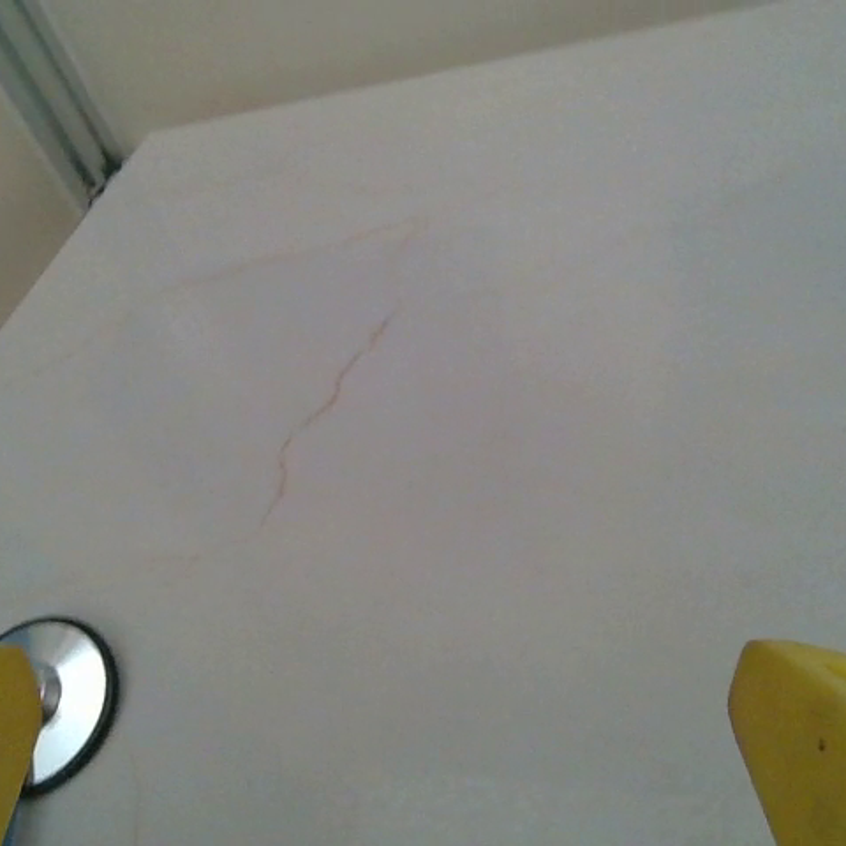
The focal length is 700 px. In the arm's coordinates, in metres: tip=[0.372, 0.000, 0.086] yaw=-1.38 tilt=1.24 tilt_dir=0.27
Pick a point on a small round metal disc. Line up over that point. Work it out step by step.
Small round metal disc: at (71, 697)
Spot straight below the gripper: (465, 828)
Error right in the image: about -0.102 m
Error up in the image: about 0.037 m
Image right, in the arm's axes = (cos(yaw), sin(yaw)) = (cos(-1.38), sin(-1.38)) = (0.190, -0.982)
Image up, in the arm's axes = (-sin(yaw), cos(yaw)) = (0.982, 0.190)
Move = error right * image right + error up * image up = -0.102 * (0.190, -0.982) + 0.037 * (0.982, 0.190) = (0.017, 0.107) m
New position = tip + move = (0.372, 0.000) + (0.017, 0.107) = (0.389, 0.107) m
Distance to move = sqrt(0.017^2 + 0.107^2) = 0.108 m
Lined up before moving (within 0.02 m)? 0.108 >= 0.02, so no
